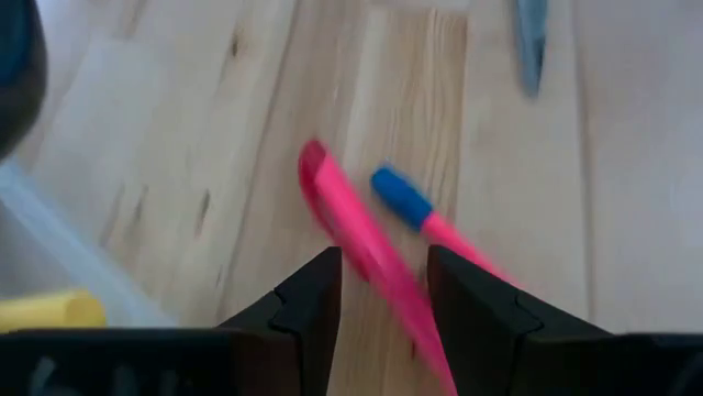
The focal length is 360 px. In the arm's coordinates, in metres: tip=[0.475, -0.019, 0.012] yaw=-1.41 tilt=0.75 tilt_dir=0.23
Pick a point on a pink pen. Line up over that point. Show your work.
Pink pen: pixel (333, 199)
Going straight down, the gripper lands at: (386, 269)
Offset right in the image ≈ -0.018 m
Offset up in the image ≈ 0.023 m
Image right, in the arm's axes = (cos(yaw), sin(yaw)) = (cos(-1.41), sin(-1.41)) = (0.160, -0.987)
Image up, in the arm's axes = (-sin(yaw), cos(yaw)) = (0.987, 0.160)
Move = offset right × image right + offset up × image up = -0.018 × (0.160, -0.987) + 0.023 × (0.987, 0.160) = (0.020, 0.021) m
Target = tip + move = (0.475, -0.019) + (0.020, 0.021) = (0.495, 0.002) m
Length of the move = √(0.020² + 0.021²) = 0.029 m
Already lined up (within 0.02 m)? 0.029 ≥ 0.02, so no
